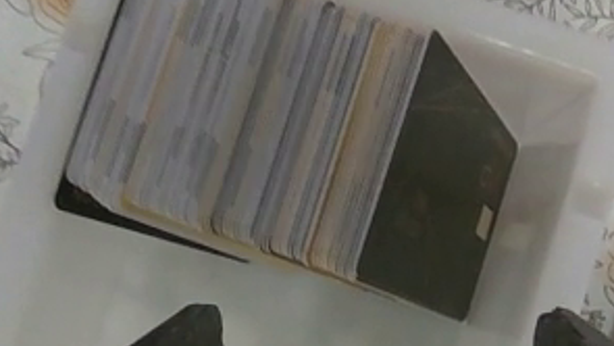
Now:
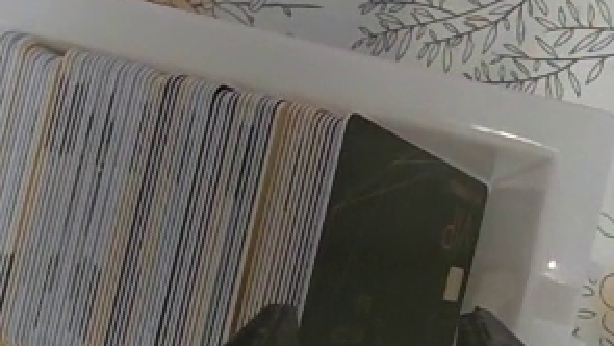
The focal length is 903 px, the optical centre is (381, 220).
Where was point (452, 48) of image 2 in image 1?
hidden
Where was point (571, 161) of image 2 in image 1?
[610, 93]
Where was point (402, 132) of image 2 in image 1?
[467, 61]
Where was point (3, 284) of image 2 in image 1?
[134, 148]
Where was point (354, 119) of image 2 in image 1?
[435, 39]
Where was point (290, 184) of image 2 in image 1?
[382, 84]
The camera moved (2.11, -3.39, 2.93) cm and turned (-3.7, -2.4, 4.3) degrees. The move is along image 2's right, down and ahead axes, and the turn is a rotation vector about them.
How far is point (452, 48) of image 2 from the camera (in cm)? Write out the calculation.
Same point in image 1: hidden, so can't triangulate
Depth by eye ≈ 23.7 cm
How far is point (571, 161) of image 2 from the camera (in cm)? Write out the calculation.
Same point in image 1: (610, 93)
Lens distortion: small
With the camera's turn undone = (610, 93) rotated by (3.7, 2.4, -4.3) degrees = (641, 12)
Shift in y = 12 - 161 = -149 px
Pixels from centre = 12 - 220 = -208 px
Depth = (focal length × move down - pixels from centre × move ahead) / shift = (903 × (-3.39) - (-208) × 2.93) / (-149) = (-3061.17 - (-609.44)) / (-149) = -2451.73 / (-149) = 16.5 cm
